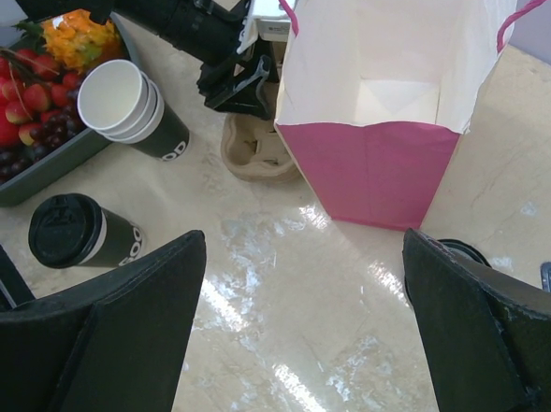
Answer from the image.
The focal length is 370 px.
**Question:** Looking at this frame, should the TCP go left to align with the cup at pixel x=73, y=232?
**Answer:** Yep

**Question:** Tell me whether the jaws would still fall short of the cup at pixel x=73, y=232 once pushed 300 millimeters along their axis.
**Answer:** Nope

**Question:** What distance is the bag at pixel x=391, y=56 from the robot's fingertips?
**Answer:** I'd put it at 378 millimeters.

